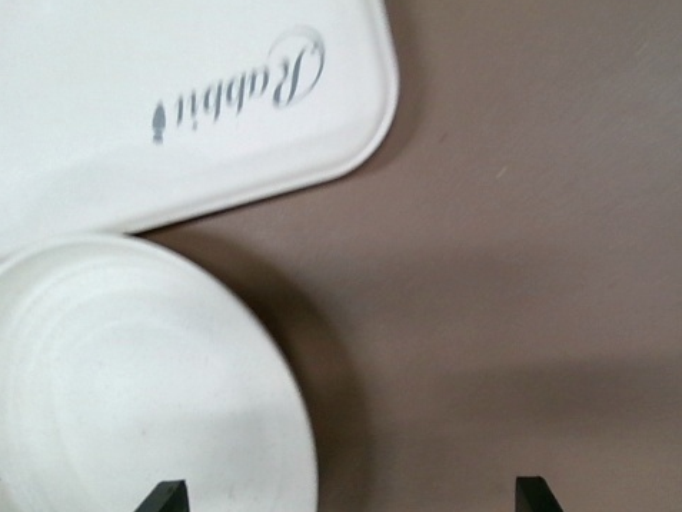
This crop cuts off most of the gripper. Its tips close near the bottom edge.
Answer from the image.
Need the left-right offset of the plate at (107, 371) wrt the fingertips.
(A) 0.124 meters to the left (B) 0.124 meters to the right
A
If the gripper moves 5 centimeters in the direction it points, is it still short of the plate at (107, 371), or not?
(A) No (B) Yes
B
